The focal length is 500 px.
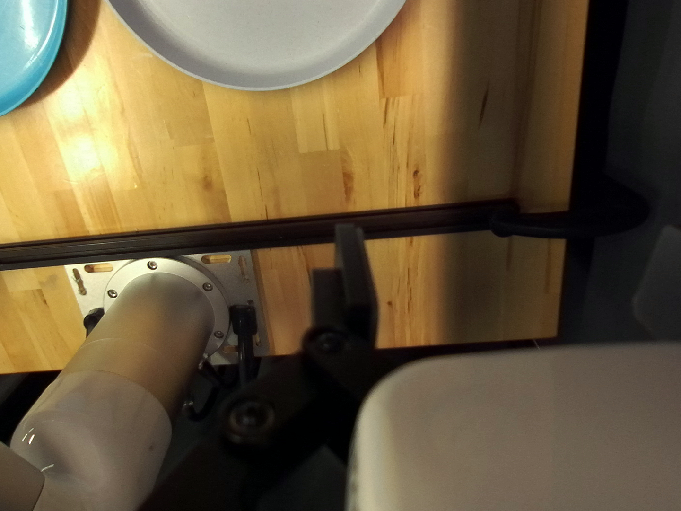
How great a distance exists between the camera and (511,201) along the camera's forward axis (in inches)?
17.47

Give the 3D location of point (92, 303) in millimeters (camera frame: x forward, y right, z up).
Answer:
(489, -252, -49)

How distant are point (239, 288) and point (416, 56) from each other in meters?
0.261

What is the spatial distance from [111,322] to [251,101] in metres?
0.211

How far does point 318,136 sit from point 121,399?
0.830 ft

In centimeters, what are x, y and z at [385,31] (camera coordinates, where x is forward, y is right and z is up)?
(38.4, 3.4, 17.0)

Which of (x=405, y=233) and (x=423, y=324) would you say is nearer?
(x=405, y=233)

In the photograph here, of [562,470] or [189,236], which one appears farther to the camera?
[189,236]

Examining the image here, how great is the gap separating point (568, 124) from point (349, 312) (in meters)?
0.375

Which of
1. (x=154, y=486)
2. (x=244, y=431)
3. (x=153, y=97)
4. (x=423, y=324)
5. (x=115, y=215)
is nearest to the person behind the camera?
(x=244, y=431)

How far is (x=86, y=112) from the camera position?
1.342 ft

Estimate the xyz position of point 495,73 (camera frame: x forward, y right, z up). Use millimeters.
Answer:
(400, 119, 141)

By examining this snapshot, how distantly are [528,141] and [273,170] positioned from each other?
21.3 cm

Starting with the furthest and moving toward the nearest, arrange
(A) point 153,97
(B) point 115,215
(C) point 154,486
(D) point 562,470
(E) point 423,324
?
1. (E) point 423,324
2. (B) point 115,215
3. (A) point 153,97
4. (C) point 154,486
5. (D) point 562,470

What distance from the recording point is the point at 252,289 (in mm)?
486

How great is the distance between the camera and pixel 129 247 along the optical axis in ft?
1.507

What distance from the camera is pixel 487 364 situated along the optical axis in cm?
7.9

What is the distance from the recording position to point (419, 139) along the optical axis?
1.387 ft

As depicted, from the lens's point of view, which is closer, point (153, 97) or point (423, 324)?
point (153, 97)

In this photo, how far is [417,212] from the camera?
45.0 centimetres

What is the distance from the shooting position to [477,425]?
70mm

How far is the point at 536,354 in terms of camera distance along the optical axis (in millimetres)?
81

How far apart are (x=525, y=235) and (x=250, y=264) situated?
9.54 inches
